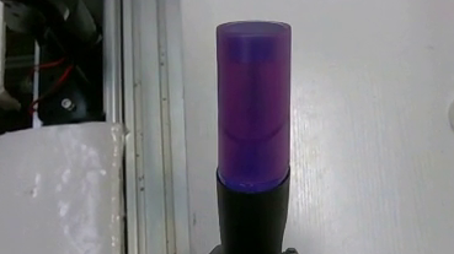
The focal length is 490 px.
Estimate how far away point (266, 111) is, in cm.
9.8
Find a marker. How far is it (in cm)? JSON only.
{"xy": [254, 48], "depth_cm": 9.1}
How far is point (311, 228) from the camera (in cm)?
47.8
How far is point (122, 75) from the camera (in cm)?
53.5
